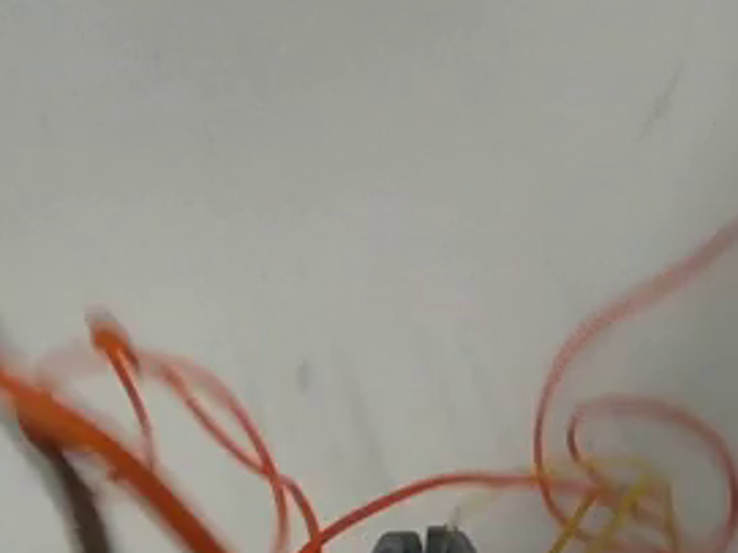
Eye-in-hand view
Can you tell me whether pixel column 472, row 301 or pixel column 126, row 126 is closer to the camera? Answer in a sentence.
The closer one is pixel column 472, row 301.
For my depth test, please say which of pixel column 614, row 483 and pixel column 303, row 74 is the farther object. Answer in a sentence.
Pixel column 303, row 74 lies farther out.
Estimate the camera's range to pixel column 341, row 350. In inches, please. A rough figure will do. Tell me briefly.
12 inches, roughly.
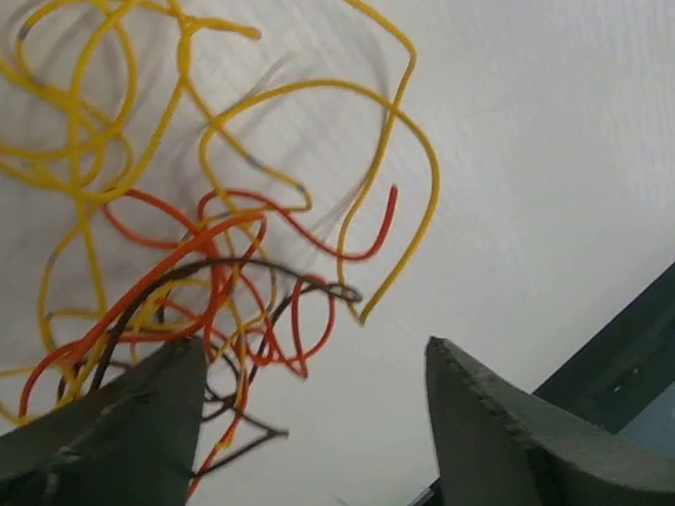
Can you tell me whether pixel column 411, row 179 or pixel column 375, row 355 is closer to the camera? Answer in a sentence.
The closer one is pixel column 411, row 179.
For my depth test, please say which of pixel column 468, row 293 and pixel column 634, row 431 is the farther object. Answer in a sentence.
Pixel column 634, row 431 lies farther out.
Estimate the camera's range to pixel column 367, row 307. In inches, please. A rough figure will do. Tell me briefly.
9 inches, roughly.
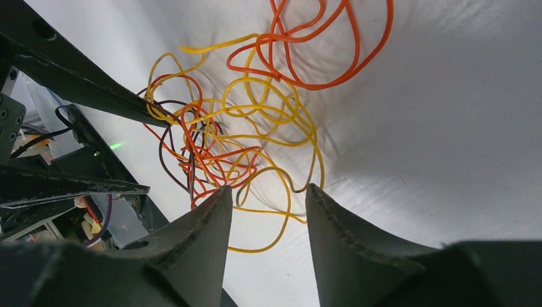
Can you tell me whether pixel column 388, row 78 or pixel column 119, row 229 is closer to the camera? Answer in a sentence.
The closer one is pixel column 388, row 78.
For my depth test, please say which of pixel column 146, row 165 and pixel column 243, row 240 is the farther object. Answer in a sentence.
Pixel column 146, row 165 lies farther out.
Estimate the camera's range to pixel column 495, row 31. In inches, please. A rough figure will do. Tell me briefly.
3 inches, roughly.
